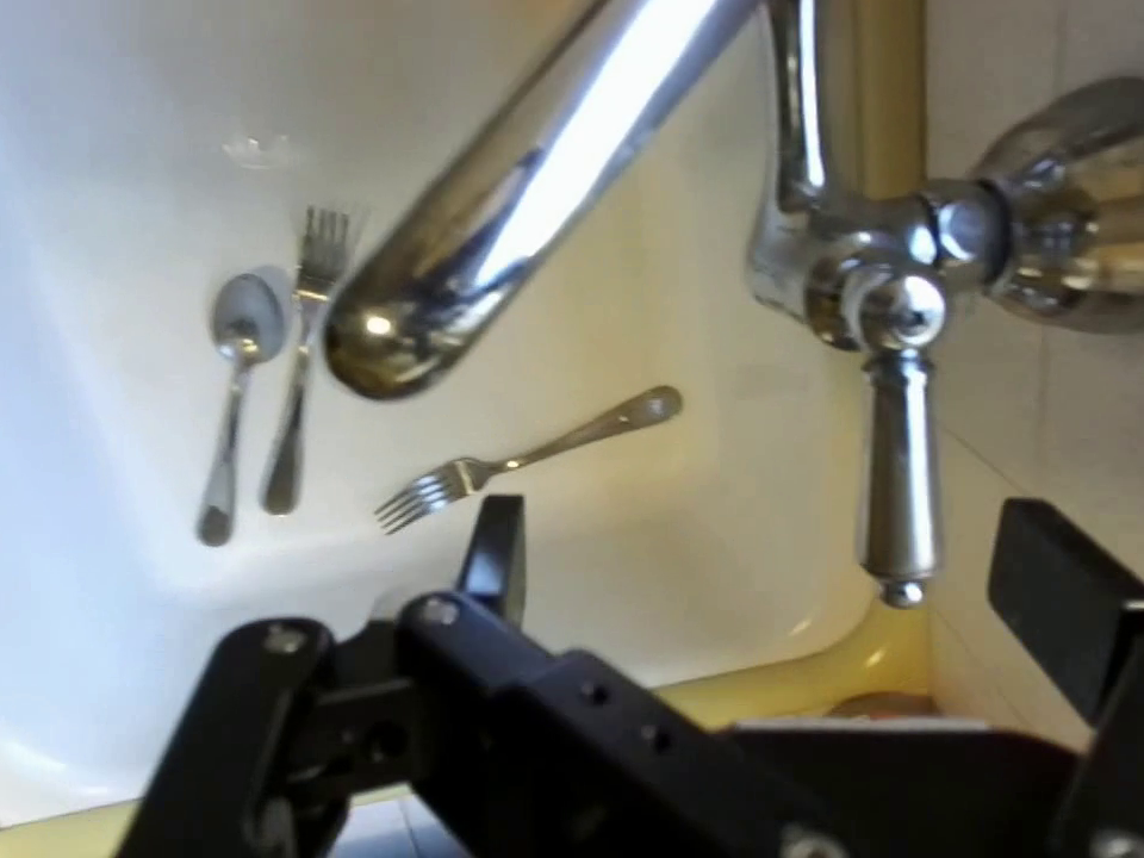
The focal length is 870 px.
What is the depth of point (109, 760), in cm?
47.6
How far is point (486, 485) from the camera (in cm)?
59.2
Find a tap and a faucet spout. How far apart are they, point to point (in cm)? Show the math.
Tap: at (835, 249), depth ≈ 20.5 cm
Faucet spout: at (523, 204), depth ≈ 16.7 cm
Offset across the image ≈ 7.0 cm
Depth offset = 20.5 - 16.7 = 3.8 cm
Distance = √(offset across the image² + depth offset²) = √(7.0² + 3.8²) = 8.0 cm
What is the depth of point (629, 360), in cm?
57.2
